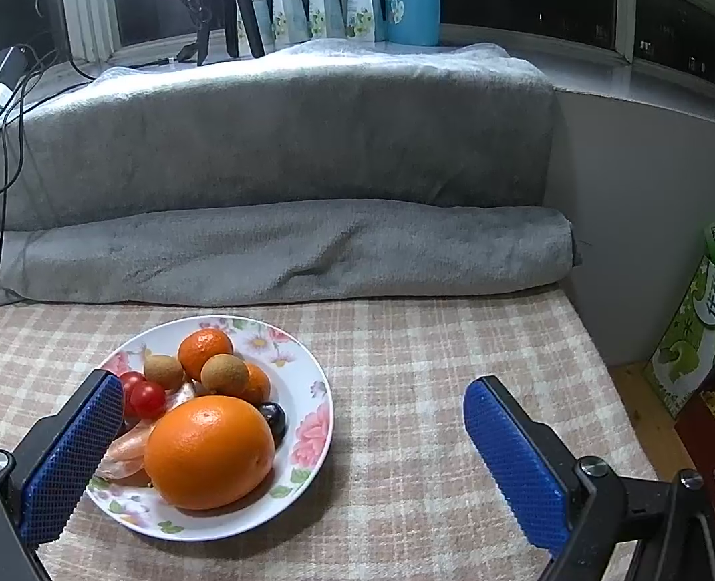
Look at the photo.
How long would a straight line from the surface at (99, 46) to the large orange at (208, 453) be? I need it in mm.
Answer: 1160 millimeters
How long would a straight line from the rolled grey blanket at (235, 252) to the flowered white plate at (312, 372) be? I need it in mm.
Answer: 154 millimeters
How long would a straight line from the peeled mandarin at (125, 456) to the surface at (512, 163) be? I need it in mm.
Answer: 400 millimeters
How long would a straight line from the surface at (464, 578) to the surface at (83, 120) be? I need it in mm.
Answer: 472 millimeters
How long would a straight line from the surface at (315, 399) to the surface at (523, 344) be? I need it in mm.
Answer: 191 millimeters
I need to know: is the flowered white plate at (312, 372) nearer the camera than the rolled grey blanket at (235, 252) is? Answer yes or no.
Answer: yes
